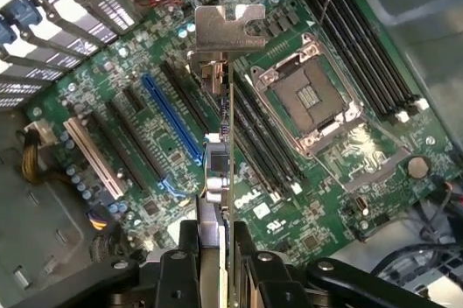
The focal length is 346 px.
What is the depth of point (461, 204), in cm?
32.2
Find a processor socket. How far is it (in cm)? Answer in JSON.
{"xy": [314, 96], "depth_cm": 31.8}
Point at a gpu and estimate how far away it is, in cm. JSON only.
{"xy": [229, 175], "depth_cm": 14.3}
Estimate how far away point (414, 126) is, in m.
0.318
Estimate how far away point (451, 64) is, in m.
0.265
